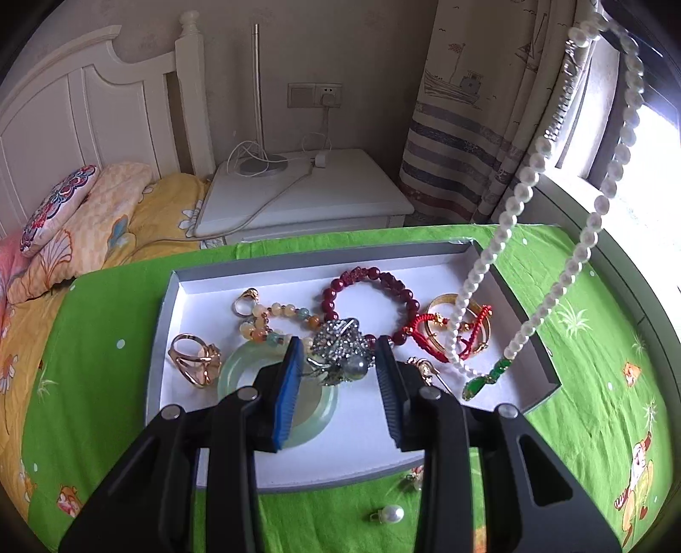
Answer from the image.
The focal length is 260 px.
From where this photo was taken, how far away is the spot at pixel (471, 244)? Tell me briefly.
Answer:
239 mm, roughly.
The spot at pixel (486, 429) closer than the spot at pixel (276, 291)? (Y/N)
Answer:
Y
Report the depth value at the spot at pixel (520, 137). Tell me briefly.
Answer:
Depth: 366 mm.
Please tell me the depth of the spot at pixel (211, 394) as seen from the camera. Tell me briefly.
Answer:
Around 155 mm.
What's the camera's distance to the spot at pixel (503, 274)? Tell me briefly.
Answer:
Looks like 255 mm.
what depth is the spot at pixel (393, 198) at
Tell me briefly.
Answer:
That's 629 mm.
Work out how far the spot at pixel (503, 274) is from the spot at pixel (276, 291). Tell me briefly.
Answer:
Approximately 242 mm.
